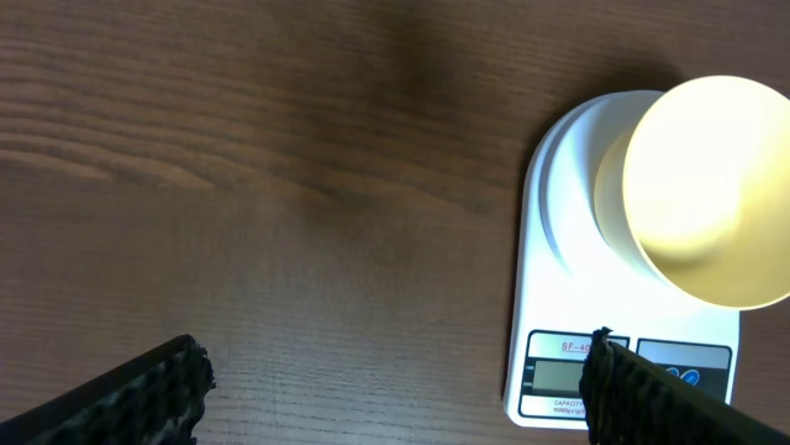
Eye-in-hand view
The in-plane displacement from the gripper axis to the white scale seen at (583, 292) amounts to 0.115 meters to the right and 0.076 meters down.
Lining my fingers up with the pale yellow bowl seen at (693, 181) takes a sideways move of 0.180 meters to the right.
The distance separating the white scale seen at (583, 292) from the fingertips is 0.192 meters.
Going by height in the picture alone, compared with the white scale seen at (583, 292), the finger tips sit lower.
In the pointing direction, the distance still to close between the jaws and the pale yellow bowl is 0.159 meters.
